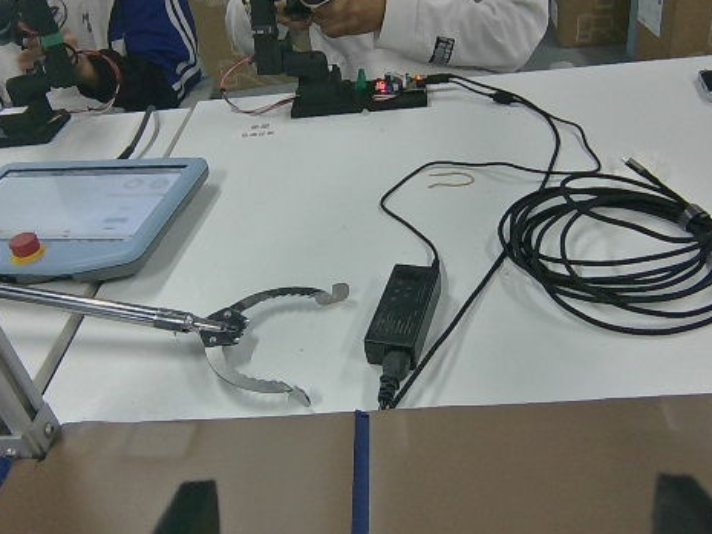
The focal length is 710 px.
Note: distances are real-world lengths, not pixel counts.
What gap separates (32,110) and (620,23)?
7.898ft

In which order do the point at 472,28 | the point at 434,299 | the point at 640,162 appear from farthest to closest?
1. the point at 472,28
2. the point at 640,162
3. the point at 434,299

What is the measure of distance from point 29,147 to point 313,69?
428mm

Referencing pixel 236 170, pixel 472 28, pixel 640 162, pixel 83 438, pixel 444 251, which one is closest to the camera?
pixel 83 438

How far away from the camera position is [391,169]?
0.88 metres

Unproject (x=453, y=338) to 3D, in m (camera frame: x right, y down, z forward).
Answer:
(0.088, 0.065, 0.640)

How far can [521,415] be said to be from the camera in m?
0.47

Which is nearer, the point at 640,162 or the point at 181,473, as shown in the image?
the point at 181,473

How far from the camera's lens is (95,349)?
2.267 feet

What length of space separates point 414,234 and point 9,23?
655 millimetres

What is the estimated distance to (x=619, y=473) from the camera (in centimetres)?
42.7

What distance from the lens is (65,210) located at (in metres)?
0.84

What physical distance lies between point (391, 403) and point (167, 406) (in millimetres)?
195

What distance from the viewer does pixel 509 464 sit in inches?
17.41

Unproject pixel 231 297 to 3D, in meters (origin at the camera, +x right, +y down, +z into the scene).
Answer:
(-0.125, 0.031, 0.723)

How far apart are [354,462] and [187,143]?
2.190 feet

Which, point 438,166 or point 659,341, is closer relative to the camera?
point 659,341

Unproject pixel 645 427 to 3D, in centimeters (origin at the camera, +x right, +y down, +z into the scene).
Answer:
(18.3, 10.2, 44.9)

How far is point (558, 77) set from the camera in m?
1.02

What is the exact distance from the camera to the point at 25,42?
1.02 m

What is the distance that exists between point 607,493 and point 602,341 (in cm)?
21.7

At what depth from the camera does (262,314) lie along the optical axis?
2.292ft

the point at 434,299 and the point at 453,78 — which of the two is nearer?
the point at 434,299
